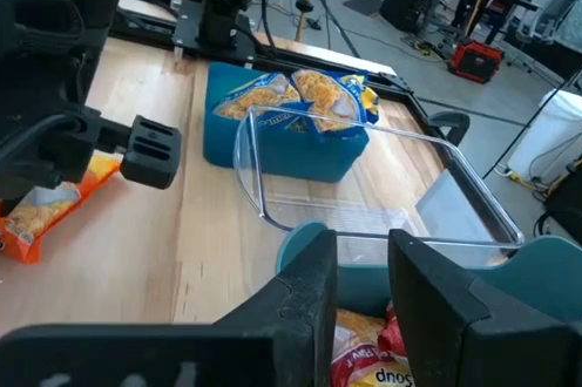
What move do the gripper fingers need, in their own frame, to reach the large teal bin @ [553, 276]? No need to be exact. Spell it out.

right: seventeen centimetres, down: thirteen centimetres, forward: seventeen centimetres

